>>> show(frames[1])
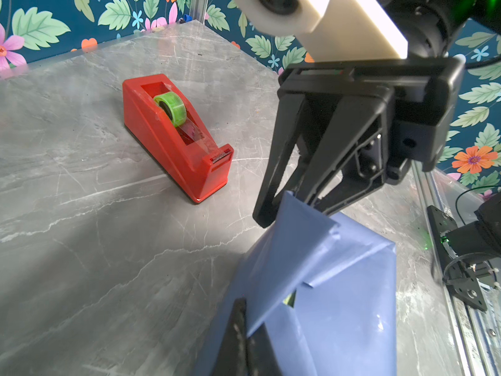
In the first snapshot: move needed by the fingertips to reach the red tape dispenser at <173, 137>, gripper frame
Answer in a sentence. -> The displacement from the fingertips to the red tape dispenser at <173, 137> in the end-effector frame is 8.2 cm to the left, 3.0 cm up and 18.2 cm forward.
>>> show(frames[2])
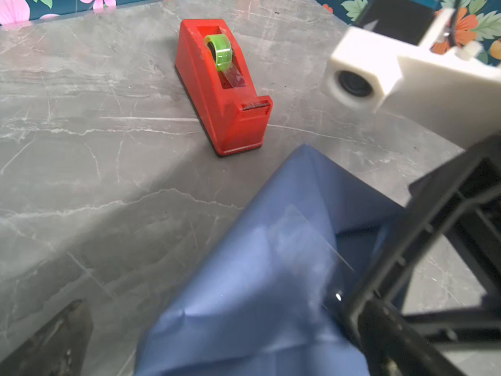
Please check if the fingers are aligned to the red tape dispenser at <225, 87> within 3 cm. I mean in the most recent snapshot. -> yes
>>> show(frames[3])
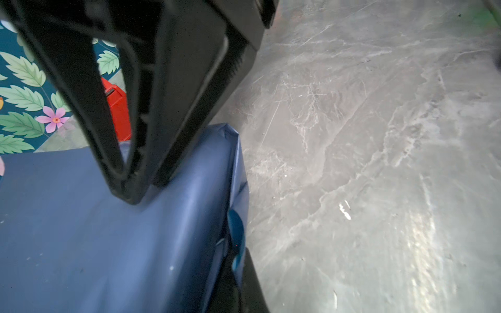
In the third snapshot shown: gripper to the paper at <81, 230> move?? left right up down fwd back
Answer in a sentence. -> The fingertips will meet the paper at <81, 230> after a gripper-frame move of 9.2 cm to the left, 0.7 cm up and 1.3 cm forward.
